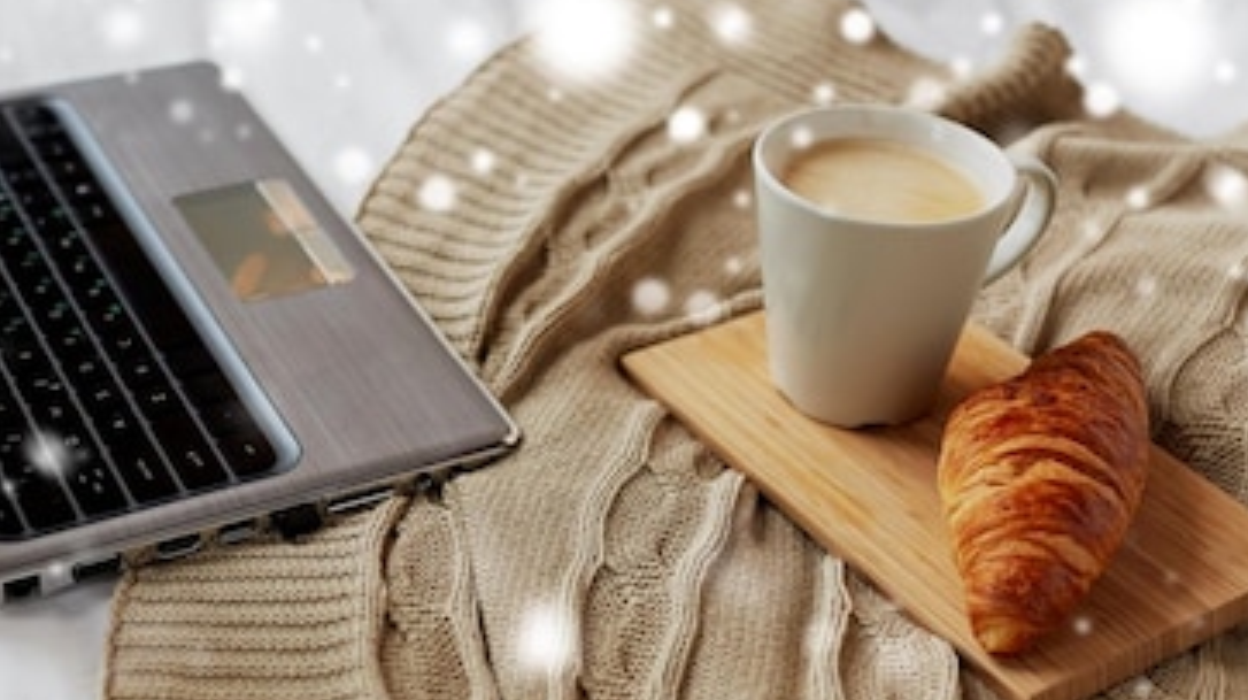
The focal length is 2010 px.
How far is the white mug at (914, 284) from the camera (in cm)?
73.2
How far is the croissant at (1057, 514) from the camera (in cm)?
65.8
